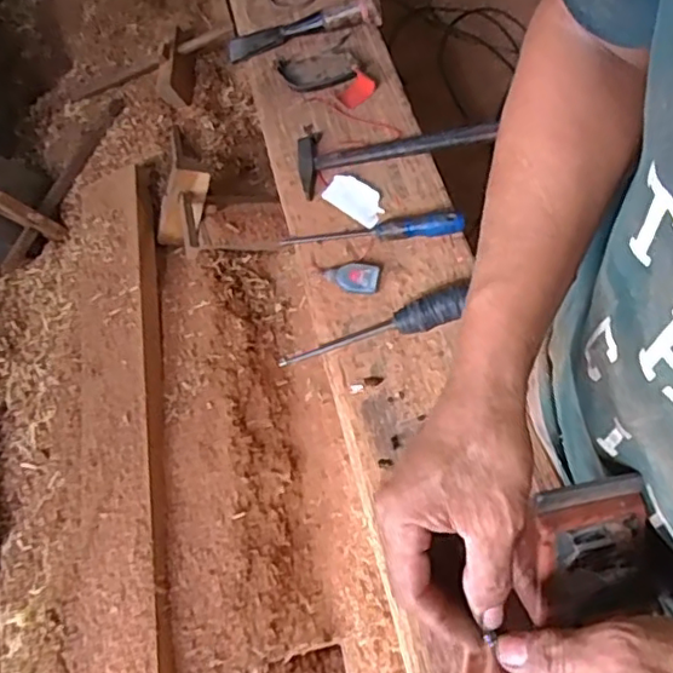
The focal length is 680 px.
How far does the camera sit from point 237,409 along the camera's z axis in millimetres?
928

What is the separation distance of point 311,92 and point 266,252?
0.269 meters

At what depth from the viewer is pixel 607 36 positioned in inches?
14.17

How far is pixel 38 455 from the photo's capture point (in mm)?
976

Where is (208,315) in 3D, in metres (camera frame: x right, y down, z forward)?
(-0.180, -0.037, 0.982)

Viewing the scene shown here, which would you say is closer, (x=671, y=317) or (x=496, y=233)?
(x=671, y=317)

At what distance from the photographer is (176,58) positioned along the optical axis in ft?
3.766

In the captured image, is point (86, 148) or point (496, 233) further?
point (86, 148)

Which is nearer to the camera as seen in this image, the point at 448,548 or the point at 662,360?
the point at 662,360

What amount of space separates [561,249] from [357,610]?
0.614 metres

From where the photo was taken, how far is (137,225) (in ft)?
3.277

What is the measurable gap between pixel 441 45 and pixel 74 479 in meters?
1.471

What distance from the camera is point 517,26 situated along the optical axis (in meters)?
1.765

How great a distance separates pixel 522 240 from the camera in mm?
384

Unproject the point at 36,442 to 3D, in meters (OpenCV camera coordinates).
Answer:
(-0.404, 0.134, 0.980)

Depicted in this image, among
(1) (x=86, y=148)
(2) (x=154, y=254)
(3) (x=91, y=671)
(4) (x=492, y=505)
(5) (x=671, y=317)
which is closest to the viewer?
(5) (x=671, y=317)

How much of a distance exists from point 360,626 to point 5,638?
42.9 centimetres

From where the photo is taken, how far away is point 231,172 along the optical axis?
1110 mm

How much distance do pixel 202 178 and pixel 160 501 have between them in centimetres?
43.9

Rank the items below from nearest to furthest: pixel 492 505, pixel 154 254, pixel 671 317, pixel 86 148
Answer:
pixel 671 317, pixel 492 505, pixel 154 254, pixel 86 148

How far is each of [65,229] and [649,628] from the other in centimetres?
100.3

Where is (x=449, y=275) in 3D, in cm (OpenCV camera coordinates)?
(13.2, -7.5, 77.9)

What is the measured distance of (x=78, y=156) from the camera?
1150 mm
